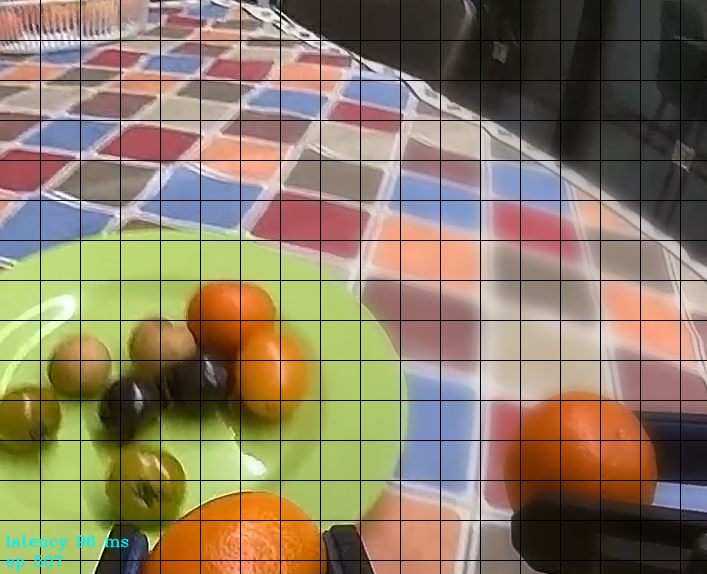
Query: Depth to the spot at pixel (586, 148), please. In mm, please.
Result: Maybe 1530 millimeters.
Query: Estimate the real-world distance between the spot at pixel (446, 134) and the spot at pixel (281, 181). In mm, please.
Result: The distance is about 203 millimeters.
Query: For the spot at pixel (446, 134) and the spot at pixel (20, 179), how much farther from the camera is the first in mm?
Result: The spot at pixel (446, 134) is farther by 166 millimeters.
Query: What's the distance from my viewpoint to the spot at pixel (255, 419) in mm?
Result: It's about 262 millimeters away.
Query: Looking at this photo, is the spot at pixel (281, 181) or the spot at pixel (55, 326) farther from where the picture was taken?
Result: The spot at pixel (281, 181) lies farther out.
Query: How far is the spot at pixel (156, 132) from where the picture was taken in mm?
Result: The camera is 508 millimeters from the spot at pixel (156, 132).
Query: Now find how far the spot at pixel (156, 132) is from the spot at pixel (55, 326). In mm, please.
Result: About 267 millimeters.
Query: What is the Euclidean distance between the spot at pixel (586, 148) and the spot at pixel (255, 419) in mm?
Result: Estimated: 1479 millimeters.
